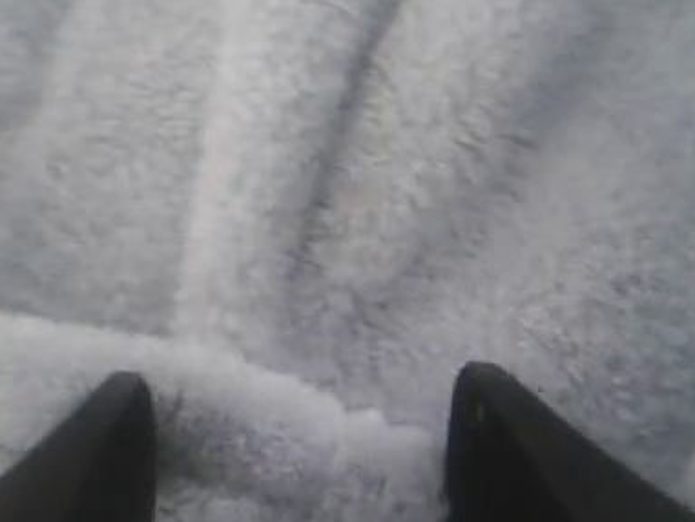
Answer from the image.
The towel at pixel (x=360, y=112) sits 14 centimeters from the camera.
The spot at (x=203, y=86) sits 15 centimeters from the camera.
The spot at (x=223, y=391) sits 13 centimeters from the camera.
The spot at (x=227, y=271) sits 13 centimeters from the camera.
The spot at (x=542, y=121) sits 14 centimeters from the camera.
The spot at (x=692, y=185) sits 14 centimeters from the camera.
